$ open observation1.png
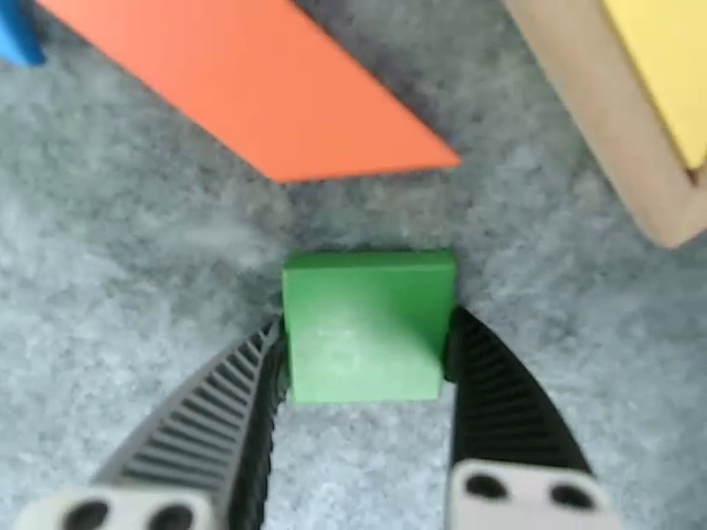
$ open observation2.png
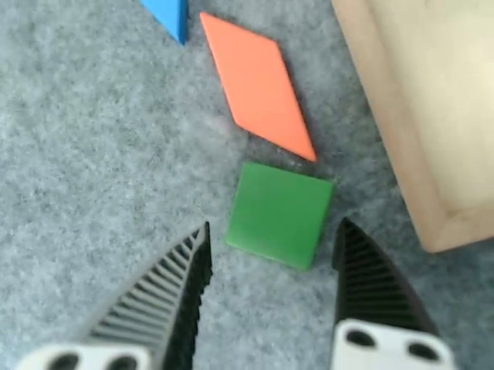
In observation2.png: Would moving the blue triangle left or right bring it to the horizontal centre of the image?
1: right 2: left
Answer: 1: right
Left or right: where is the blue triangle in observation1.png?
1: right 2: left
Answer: 2: left
